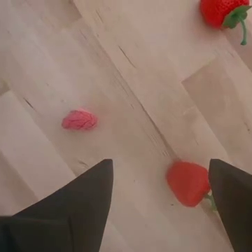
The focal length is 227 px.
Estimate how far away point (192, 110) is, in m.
0.237
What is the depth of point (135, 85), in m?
0.226
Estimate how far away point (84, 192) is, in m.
0.070
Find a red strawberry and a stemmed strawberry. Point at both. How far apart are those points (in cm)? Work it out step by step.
Red strawberry: pixel (188, 183), depth: about 21.1 cm
Stemmed strawberry: pixel (224, 11), depth: about 20.3 cm
Difference across the image: about 16.0 cm
Depth difference = 21.1 - 20.3 = 0.8 cm
Straight-line distance = sqrt(difference across the image^2 + depth difference^2) = sqrt(16.0^2 + 0.8^2) = 16.0 cm
